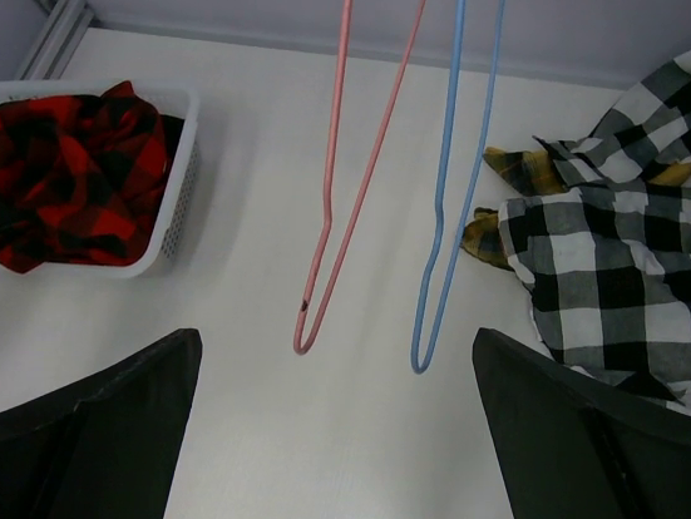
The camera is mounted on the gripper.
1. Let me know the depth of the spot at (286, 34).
752 mm
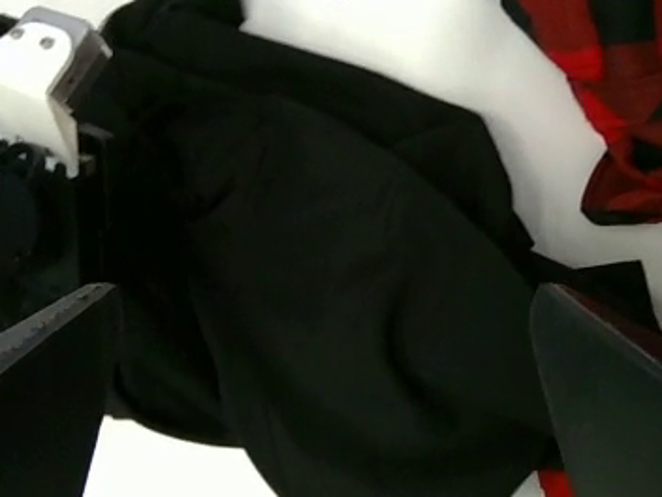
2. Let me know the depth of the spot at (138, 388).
444 mm
